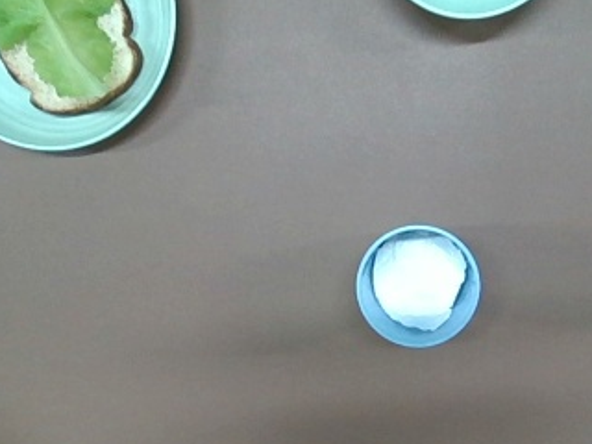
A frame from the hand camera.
the spot at x=150, y=200 z-depth ... 573 mm
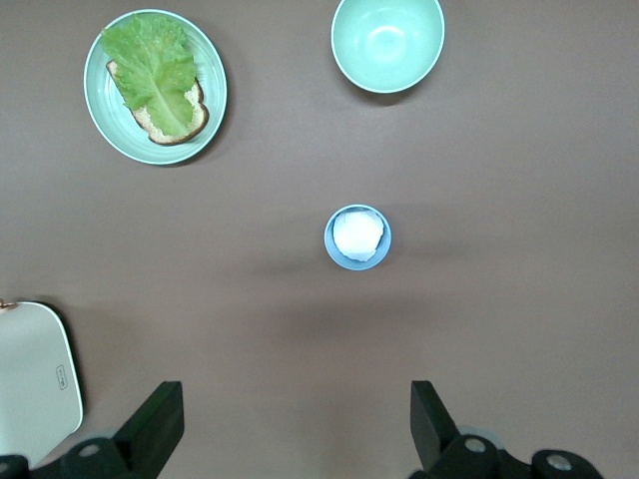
the spot at x=448, y=438 z-depth ... 112 mm
